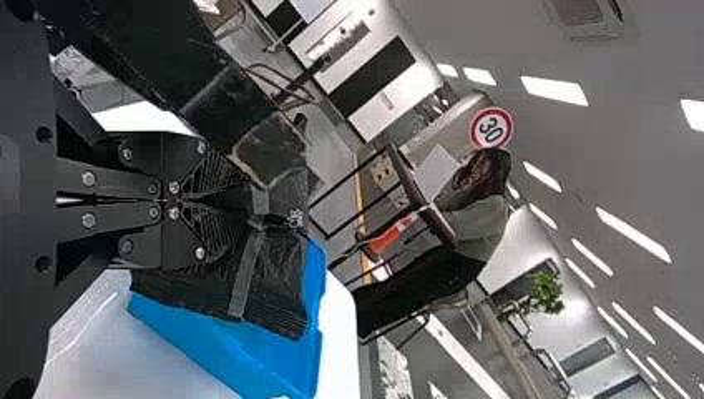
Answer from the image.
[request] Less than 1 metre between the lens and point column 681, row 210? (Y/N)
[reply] N
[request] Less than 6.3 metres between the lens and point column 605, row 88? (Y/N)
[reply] Y
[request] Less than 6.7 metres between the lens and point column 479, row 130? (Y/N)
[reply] Y
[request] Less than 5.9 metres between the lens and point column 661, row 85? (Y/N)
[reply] Y
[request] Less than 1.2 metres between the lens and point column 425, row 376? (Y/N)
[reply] N
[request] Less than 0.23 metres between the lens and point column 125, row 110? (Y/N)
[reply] N
